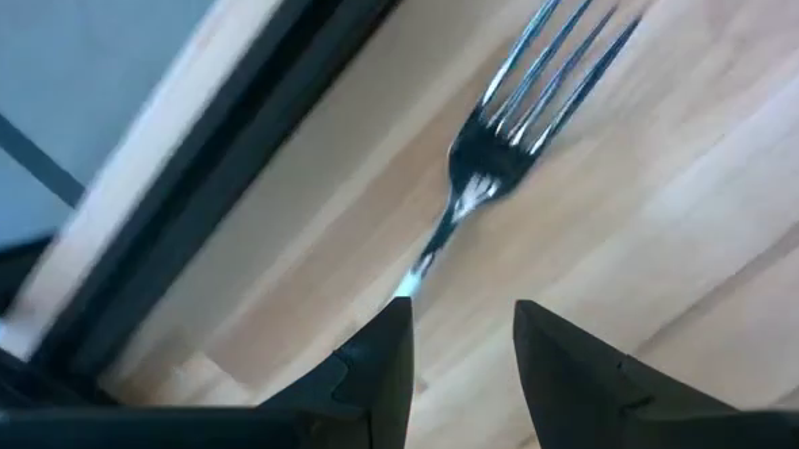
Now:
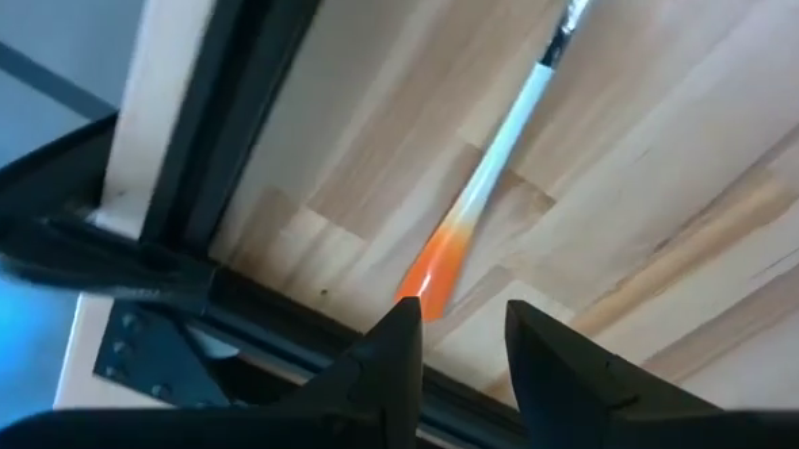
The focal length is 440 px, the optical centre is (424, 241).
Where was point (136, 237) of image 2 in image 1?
[24, 356]
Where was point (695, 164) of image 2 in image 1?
hidden
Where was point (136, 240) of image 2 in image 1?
[23, 358]
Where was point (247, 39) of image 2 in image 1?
[171, 214]
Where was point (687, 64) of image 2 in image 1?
[536, 290]
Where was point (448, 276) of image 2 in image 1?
hidden
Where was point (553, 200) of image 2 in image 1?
[426, 385]
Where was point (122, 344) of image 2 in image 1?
out of view
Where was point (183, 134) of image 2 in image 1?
[97, 275]
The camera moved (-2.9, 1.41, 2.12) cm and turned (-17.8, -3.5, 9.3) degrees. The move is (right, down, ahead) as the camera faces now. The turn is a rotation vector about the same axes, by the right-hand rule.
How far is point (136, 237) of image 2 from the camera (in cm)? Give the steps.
Same point in image 1: (24, 356)
Lens distortion: small
Corrected for the turn = (24, 356) rotated by (17.8, 3.5, -9.3) degrees = (99, 270)
Parallax in x = 99 - 136 = -37 px
Pixels from centre = 99 - 424 = -325 px
Depth = (focal length · move right - pixels from centre · move ahead) / parallax = (440 · (-2.9) - (-325) · 2.12) / (-37) = (-1276 - (-689)) / (-37) = -587 / (-37) = 15.9 cm
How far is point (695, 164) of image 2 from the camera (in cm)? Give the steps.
Same point in image 1: hidden, so can't triangulate
Depth ≈ 14.1 cm
